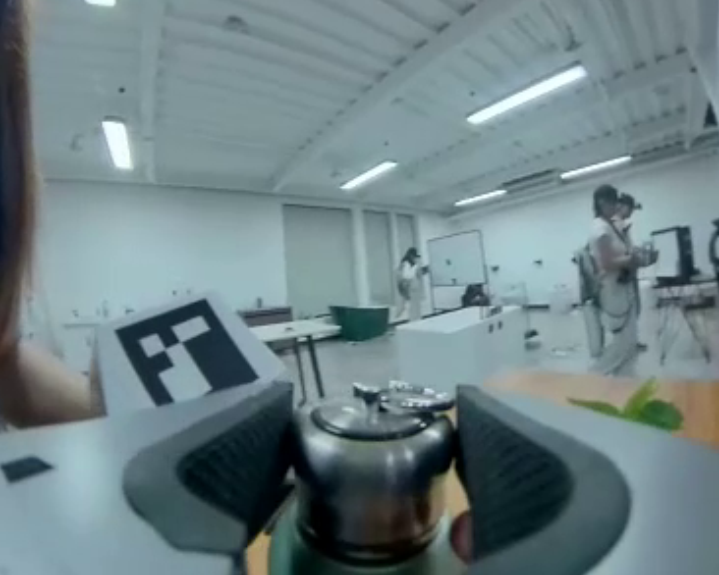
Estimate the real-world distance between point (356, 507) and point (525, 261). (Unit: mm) About 5558 mm
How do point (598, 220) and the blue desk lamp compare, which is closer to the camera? Not in the image
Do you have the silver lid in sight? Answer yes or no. Yes
